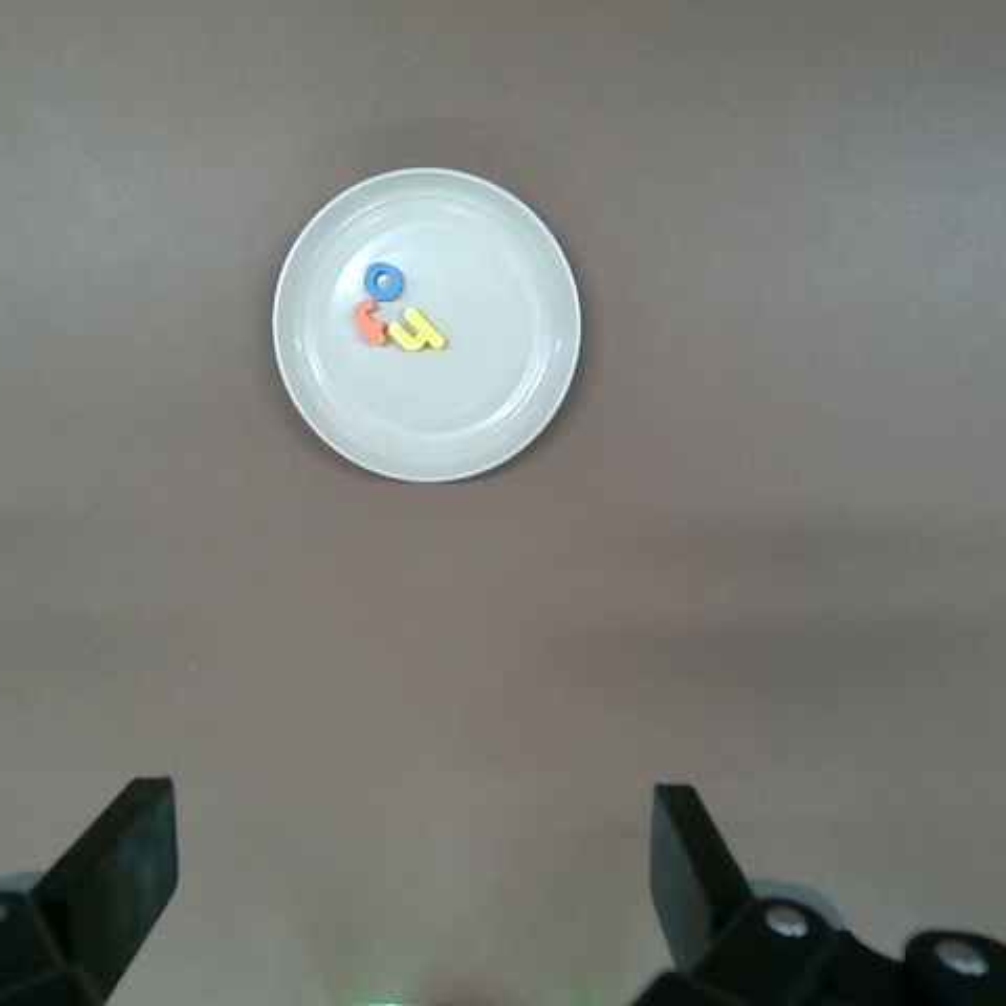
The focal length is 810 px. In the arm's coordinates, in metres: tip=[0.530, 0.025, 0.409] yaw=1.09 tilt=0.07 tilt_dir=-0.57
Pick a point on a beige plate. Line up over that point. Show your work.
Beige plate: at (491, 378)
Spot straight below the gripper: (457, 483)
Offset right in the picture: about 0.024 m
Offset up in the picture: about 0.072 m
Picture right, in the arm's axes = (cos(yaw), sin(yaw)) = (cos(1.09), sin(1.09)) = (0.462, 0.887)
Picture up, in the arm's axes = (-sin(yaw), cos(yaw)) = (-0.887, 0.462)
Move = offset right * picture right + offset up * picture up = 0.024 * (0.462, 0.887) + 0.072 * (-0.887, 0.462) = (-0.053, 0.055) m
Target = tip + move = (0.530, 0.025) + (-0.053, 0.055) = (0.477, 0.080) m
Length of the move = sqrt((-0.053)^2 + 0.055^2) = 0.076 m
Lined up to begin with (within 0.02 m)? 0.076 >= 0.02, so no
